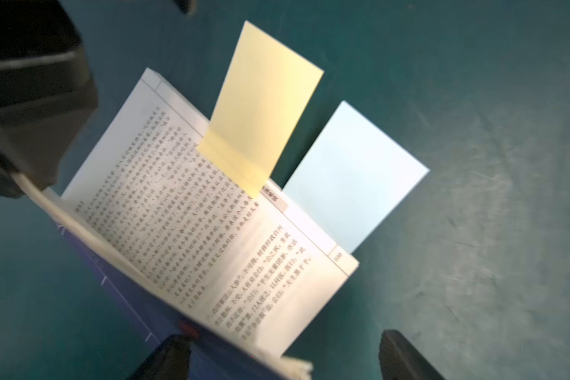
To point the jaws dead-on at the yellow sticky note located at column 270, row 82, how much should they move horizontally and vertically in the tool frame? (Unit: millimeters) 10 millimeters to the left / 65 millimeters up
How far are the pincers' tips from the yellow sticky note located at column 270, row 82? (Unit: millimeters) 125 millimeters
